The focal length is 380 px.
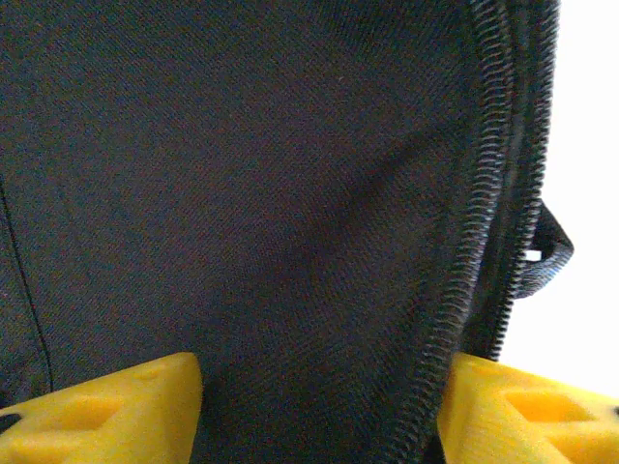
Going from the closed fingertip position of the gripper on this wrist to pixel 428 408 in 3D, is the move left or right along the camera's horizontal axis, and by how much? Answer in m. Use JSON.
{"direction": "right", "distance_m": 0.024}

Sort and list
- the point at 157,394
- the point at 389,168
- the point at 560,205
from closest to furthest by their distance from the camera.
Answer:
the point at 157,394, the point at 389,168, the point at 560,205

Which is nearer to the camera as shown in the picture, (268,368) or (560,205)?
(268,368)

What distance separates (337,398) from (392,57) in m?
0.085

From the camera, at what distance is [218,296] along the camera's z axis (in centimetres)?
11.2

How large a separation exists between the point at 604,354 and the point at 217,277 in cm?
14.3

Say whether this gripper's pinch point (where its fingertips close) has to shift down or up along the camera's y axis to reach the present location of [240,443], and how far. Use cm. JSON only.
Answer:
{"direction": "down", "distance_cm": 2.3}

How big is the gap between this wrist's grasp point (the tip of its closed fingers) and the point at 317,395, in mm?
8

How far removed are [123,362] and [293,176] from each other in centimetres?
8.9

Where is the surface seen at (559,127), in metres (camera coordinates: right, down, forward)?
(0.084, -0.035, 0.127)

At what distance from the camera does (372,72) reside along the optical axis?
9.4 centimetres

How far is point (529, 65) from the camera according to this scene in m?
0.080

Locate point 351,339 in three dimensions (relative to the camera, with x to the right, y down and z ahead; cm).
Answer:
(1.0, 2.7, 9.3)

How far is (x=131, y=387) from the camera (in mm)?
75

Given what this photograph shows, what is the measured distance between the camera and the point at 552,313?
140 mm

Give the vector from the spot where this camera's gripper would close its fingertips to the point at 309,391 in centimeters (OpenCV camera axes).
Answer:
(-0.2, 0.6, 0.4)

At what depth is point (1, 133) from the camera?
0.127 metres

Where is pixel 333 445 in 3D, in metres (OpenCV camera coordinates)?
(0.006, 0.054, 0.095)

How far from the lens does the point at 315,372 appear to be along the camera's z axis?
0.097m

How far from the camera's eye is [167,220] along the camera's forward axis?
11.7cm

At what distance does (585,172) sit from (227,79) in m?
0.121

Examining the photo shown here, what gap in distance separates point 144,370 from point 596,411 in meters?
0.086

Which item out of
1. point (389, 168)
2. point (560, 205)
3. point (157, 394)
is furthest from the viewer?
point (560, 205)

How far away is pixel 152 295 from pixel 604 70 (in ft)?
0.533

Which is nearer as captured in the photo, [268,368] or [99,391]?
[99,391]

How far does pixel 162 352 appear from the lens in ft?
0.398
